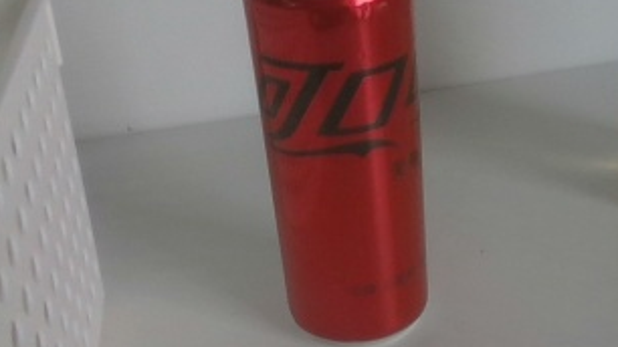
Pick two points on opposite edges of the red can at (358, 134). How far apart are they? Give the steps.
Actual size ≈ 5.3 cm
Endpoints: (265, 147), (420, 127)
Apparent size = √((420 - 265)² + (147 - 127)²) = 156 px
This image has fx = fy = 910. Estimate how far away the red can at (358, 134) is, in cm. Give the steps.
Distance = focal length · actual size / apparent size = 910 · 5.3 / 156 = 30.9 cm
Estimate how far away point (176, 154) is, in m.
0.516
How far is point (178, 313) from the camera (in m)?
0.386
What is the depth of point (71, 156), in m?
0.333
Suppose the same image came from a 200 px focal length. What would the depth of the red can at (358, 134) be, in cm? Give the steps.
Distance = focal length · actual size / apparent size = 200 · 5.3 / 156 = 6.8 cm
